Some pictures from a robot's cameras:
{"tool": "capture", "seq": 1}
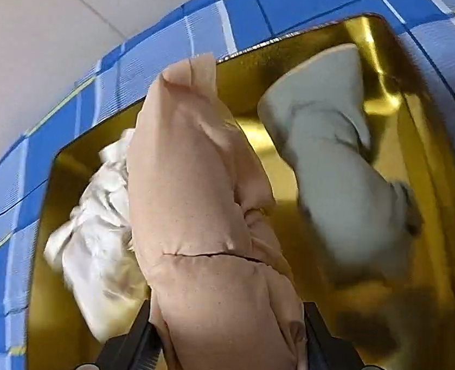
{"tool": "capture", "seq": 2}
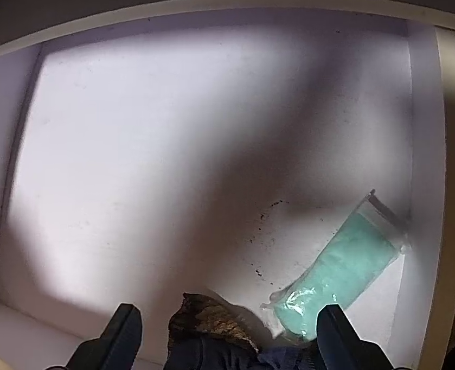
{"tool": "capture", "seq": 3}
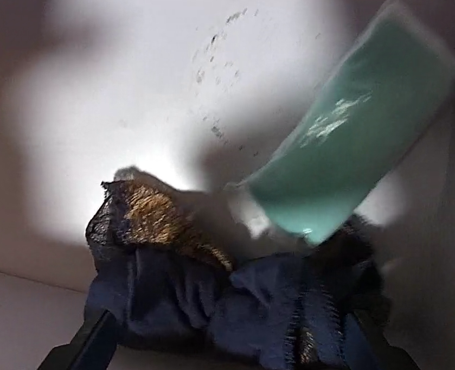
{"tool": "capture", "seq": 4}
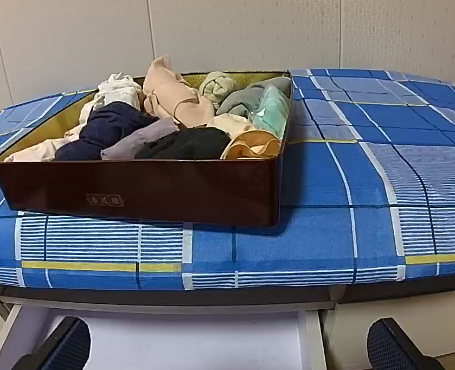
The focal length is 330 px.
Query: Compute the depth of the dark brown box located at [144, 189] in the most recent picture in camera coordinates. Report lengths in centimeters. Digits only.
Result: 25
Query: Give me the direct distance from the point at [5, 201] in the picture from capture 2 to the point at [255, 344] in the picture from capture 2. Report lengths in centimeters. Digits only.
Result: 32
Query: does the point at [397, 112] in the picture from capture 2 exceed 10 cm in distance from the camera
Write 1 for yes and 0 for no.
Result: 1
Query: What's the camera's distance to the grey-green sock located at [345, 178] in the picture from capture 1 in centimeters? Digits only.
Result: 14
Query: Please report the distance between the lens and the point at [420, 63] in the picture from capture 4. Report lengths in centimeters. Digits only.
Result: 65
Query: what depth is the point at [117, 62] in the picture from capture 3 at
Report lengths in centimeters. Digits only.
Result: 14
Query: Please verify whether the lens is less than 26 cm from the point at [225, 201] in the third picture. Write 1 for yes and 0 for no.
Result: 1
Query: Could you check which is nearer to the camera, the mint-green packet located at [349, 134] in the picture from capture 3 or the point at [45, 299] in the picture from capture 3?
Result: mint-green packet located at [349, 134] in the picture from capture 3
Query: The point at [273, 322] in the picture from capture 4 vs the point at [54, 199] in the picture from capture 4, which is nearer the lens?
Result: point at [54, 199] in the picture from capture 4
